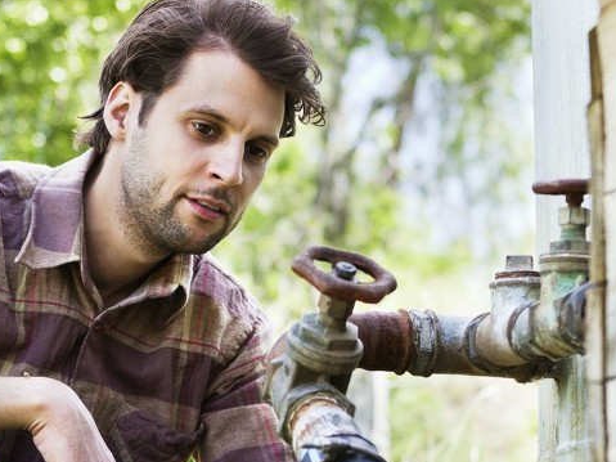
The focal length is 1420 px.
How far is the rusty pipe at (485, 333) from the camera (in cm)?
191.5
